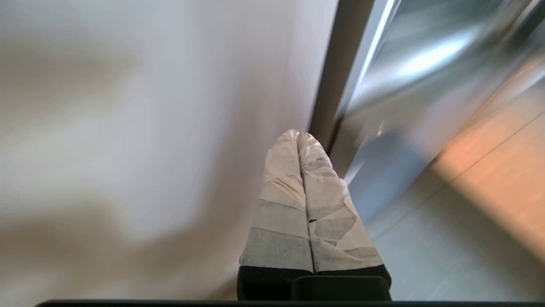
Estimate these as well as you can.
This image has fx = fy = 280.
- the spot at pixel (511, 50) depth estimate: 25.8 in.
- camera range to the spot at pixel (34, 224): 11.0 in.
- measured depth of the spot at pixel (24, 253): 11.8 in.
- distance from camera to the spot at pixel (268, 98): 14.1 in.
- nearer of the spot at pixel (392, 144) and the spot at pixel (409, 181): The spot at pixel (392, 144).
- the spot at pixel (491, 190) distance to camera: 53.8 in.
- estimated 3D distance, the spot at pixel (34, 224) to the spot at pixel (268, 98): 11.2 in.
